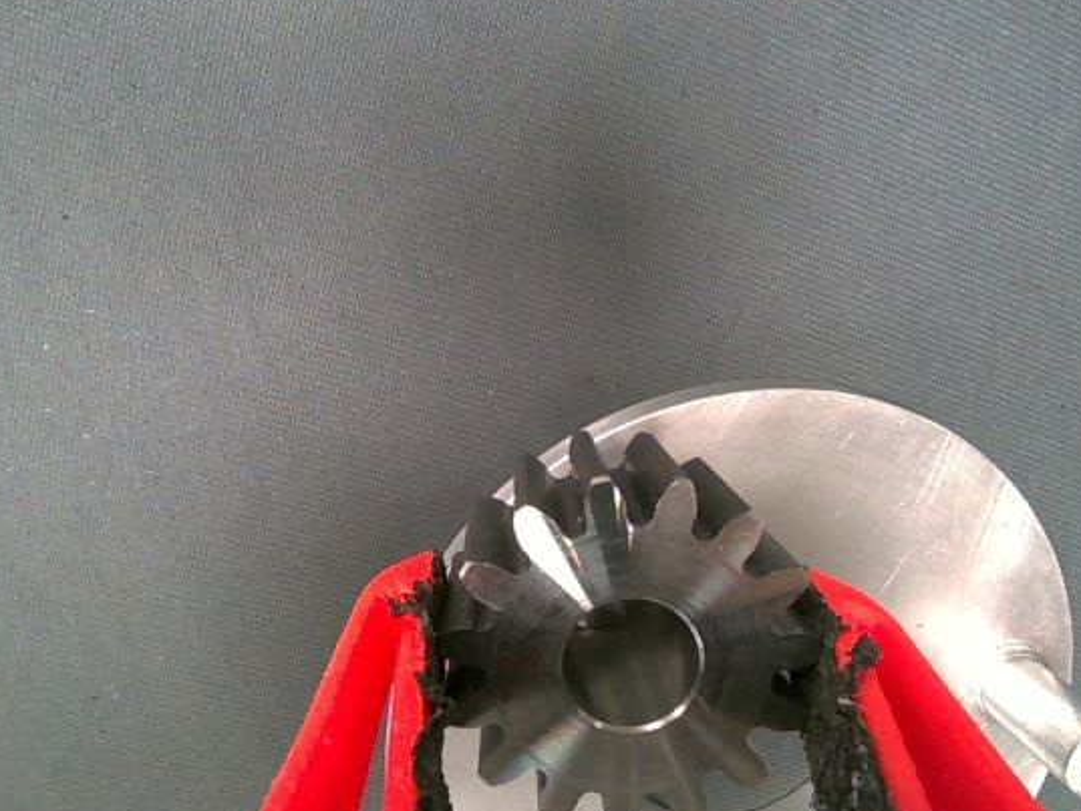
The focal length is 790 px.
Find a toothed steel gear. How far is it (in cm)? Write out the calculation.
Location: (621, 632)
Edges: (478, 505), (756, 783)
Size in pixels = sqrt((756 - 478)^2 + (783 - 505)^2) = 393 px
Real size ≈ 4.6 cm
Depth = focal length * real size / size in pixels = 790 * 4.6 / 393 = 9.2 cm
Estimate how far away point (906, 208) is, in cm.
13.5
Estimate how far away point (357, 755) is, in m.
0.070
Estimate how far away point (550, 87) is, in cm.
12.2
